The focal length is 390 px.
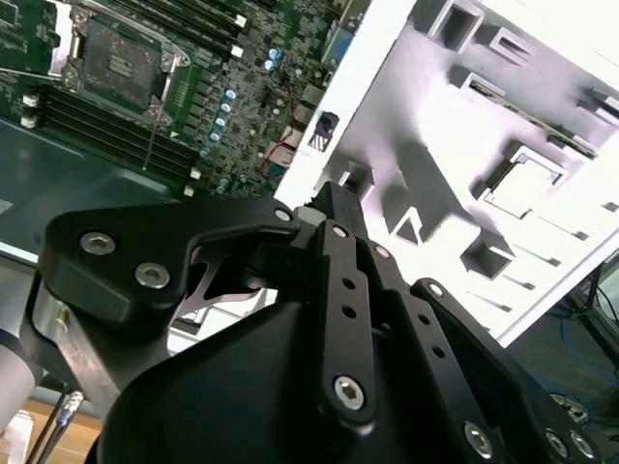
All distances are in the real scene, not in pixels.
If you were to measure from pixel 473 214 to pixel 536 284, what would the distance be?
13.9cm

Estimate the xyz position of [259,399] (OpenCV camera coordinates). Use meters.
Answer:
(-0.008, 0.028, 0.063)

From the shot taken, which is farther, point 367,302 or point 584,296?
point 584,296

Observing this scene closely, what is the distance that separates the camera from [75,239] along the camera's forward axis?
0.236 ft

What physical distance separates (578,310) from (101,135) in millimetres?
1276

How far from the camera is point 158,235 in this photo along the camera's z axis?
8.3cm

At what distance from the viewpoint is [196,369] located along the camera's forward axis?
0.062m

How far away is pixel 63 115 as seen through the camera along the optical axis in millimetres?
339

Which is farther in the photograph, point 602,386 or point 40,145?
point 602,386

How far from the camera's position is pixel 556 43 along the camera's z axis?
1.018 feet

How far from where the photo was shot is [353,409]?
61 millimetres

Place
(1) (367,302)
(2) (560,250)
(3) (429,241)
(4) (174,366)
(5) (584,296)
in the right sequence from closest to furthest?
(4) (174,366)
(1) (367,302)
(3) (429,241)
(2) (560,250)
(5) (584,296)

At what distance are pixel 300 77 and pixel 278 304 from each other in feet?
0.882

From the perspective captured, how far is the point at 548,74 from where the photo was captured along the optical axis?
1.057 ft

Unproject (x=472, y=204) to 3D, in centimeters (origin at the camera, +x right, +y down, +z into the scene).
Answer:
(16.8, -2.6, 39.0)

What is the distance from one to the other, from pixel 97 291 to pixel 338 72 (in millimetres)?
144

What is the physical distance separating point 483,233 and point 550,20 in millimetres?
193

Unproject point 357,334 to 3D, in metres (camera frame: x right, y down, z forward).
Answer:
(0.010, 0.021, 0.077)

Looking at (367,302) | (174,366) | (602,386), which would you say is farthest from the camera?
(602,386)

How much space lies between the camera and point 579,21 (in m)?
0.302

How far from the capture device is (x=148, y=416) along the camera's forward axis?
5.2 cm

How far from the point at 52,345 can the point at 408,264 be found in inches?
15.60

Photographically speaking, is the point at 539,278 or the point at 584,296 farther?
the point at 584,296
